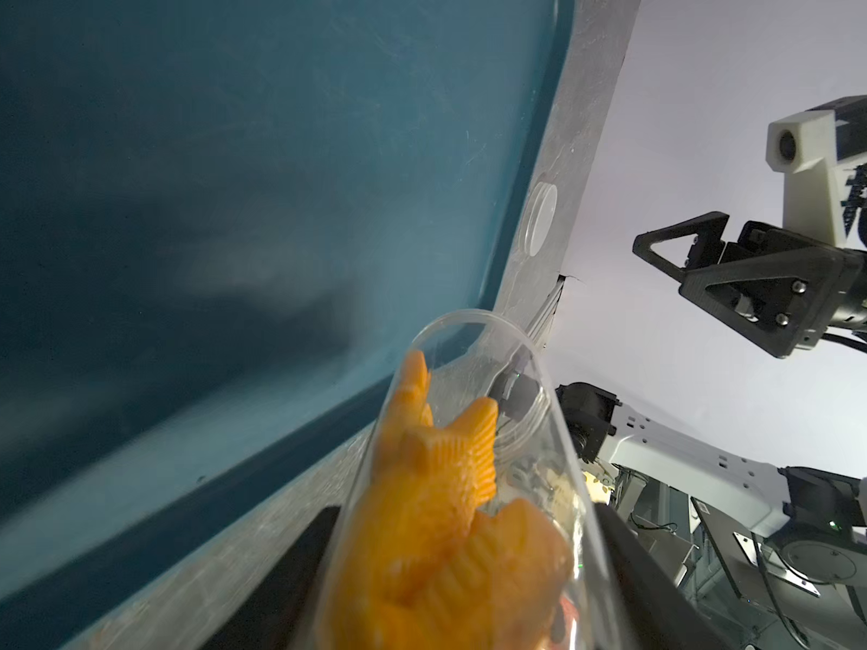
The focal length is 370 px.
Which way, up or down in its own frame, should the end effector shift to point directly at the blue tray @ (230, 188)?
up
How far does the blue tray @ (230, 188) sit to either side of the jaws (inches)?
left by 2.0 in
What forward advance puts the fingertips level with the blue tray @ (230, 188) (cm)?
roughly 2.4 cm
